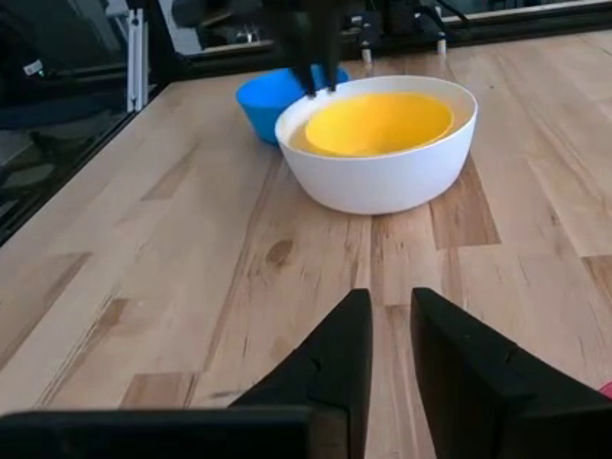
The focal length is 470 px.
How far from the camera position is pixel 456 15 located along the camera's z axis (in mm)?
697

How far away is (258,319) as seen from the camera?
0.290 metres

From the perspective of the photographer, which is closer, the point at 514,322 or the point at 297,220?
the point at 514,322

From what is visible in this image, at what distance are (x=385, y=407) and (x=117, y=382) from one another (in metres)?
0.151

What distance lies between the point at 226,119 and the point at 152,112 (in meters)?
0.130

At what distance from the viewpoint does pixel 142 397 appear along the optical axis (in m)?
0.259

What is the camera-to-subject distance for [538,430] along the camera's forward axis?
0.157 ft

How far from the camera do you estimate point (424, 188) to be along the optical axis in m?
0.330

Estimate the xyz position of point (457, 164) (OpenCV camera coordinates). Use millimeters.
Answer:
(111, -48, 334)

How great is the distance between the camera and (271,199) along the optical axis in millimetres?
403

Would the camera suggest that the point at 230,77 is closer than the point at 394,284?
No

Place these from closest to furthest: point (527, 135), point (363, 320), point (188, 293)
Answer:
point (363, 320)
point (188, 293)
point (527, 135)

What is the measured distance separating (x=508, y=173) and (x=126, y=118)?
0.499 metres

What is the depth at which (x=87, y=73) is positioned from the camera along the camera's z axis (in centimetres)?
79.7

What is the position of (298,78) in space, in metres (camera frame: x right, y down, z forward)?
(-0.005, -0.114, 0.357)

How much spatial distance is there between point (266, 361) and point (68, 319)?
0.149m

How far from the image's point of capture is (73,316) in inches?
12.82

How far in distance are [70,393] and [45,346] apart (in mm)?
50

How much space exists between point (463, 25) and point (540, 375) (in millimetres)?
721

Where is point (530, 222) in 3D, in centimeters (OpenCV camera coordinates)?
(15.6, -0.5, 31.2)

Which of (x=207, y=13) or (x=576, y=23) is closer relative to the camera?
(x=207, y=13)

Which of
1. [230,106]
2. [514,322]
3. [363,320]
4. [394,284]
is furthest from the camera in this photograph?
[230,106]

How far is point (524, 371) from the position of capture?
0.208 ft
